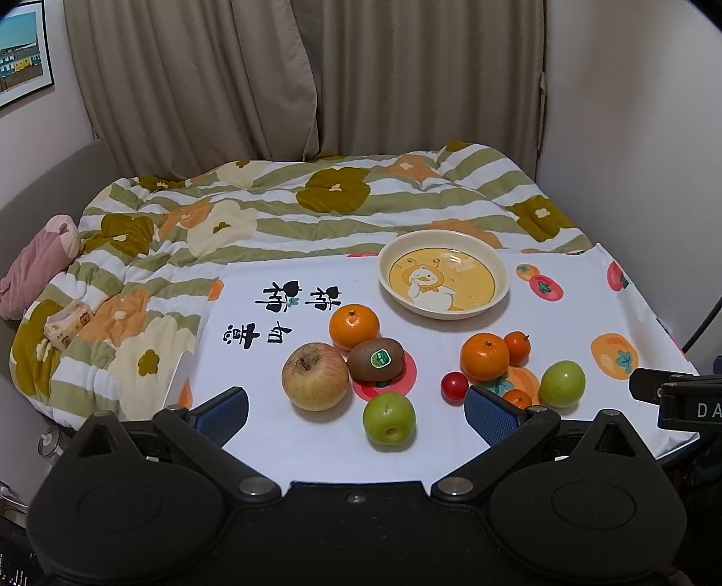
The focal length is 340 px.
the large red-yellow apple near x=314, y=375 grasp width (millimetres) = 70
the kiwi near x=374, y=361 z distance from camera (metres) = 0.370
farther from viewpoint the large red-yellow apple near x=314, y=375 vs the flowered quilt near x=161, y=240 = flowered quilt
